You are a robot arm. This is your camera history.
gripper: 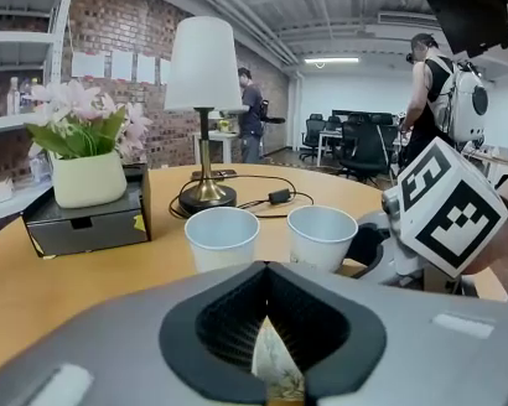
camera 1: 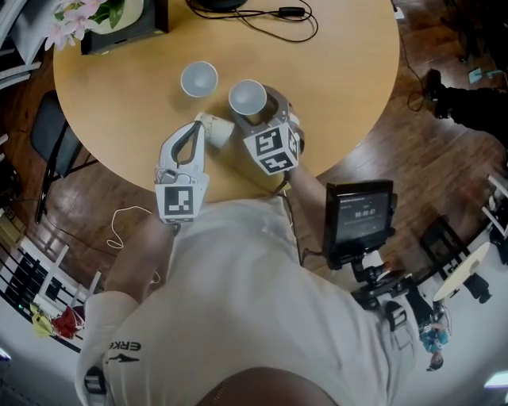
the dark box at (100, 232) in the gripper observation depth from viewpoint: 24.5cm
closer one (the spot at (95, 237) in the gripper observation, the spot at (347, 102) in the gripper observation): the spot at (95, 237) in the gripper observation
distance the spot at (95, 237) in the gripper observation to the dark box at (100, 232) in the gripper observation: 1.5cm
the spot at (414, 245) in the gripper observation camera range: 10.5cm
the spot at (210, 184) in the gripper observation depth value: 39.8cm
